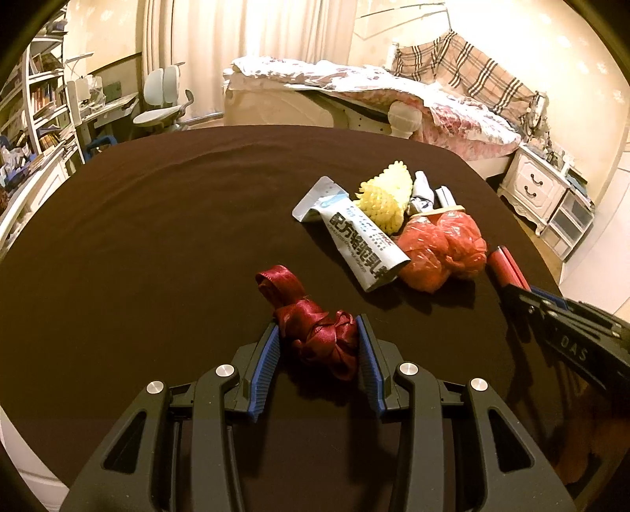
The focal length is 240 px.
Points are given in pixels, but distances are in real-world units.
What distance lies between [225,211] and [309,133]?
0.22 meters

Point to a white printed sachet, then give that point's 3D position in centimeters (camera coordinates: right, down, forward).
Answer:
[362, 244], at (3.0, -1.3, 15.3)

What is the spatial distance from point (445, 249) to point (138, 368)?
0.21m

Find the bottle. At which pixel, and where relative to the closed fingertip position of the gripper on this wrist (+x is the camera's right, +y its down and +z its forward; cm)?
(508, 268), offset (15.9, -3.2, 2.2)

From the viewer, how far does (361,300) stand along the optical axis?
15.2 cm

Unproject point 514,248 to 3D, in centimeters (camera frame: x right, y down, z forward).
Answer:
(22.2, -1.9, 20.4)

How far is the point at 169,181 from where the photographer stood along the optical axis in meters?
0.23

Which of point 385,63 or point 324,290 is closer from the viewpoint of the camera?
point 324,290

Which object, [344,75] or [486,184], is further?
[344,75]

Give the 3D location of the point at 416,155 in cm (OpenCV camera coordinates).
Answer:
(15.7, -17.1, 32.7)

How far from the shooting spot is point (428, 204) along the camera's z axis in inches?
8.00

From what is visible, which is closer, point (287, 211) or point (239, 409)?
point (239, 409)

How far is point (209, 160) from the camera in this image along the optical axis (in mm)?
263

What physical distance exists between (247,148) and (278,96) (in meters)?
0.97

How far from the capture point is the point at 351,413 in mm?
105

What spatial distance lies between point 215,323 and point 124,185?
0.25 meters

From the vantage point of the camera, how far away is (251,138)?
31.8 centimetres

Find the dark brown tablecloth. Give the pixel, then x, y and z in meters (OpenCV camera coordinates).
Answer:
[158, 236], at (-0.134, -0.024, 0.172)

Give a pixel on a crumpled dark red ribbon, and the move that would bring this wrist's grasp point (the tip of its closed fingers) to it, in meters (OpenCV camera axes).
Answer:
[315, 331], offset (0.000, -0.005, -0.026)

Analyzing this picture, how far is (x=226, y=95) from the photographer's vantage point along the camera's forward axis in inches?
59.59

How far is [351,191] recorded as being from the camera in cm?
23.4
